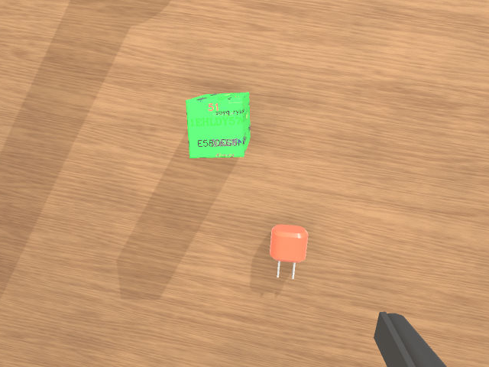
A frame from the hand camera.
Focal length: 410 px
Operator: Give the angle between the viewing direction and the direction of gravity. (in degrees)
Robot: 16°
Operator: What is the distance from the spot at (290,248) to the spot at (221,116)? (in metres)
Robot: 0.13 m
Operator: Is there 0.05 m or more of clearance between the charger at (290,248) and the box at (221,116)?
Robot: yes
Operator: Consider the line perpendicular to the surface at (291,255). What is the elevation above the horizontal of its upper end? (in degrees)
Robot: 90°
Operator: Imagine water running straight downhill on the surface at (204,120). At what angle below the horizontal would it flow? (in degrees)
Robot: 0°
